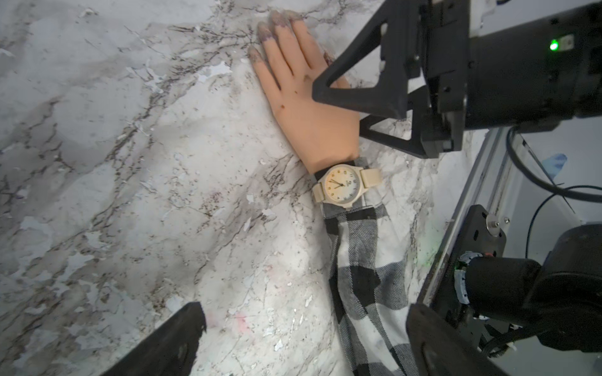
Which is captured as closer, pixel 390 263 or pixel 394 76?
pixel 394 76

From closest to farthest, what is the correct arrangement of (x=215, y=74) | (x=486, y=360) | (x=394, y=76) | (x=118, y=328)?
(x=486, y=360) < (x=394, y=76) < (x=118, y=328) < (x=215, y=74)

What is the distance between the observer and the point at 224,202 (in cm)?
18.5

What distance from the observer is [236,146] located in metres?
0.198

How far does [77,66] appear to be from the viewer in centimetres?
16.5

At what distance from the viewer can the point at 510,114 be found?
4.64 inches

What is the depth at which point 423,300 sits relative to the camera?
0.241m

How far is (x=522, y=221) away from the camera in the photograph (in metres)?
0.339

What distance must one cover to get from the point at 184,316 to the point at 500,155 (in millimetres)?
481

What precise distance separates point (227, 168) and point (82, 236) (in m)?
0.107

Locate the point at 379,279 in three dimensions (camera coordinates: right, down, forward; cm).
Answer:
(7.1, 7.8, 19.0)

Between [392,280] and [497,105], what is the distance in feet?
0.472

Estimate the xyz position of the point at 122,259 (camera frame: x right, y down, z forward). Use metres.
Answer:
(-0.128, 0.048, 0.153)

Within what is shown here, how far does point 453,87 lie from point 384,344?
7.48 inches

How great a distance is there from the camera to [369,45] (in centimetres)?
13.3

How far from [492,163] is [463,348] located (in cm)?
39.0

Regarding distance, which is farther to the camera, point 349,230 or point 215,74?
point 215,74

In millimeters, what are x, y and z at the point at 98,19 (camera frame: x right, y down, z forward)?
(-165, -129, 177)

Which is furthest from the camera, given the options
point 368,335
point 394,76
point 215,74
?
point 215,74

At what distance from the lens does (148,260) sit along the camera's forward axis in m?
0.158

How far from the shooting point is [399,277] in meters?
0.193
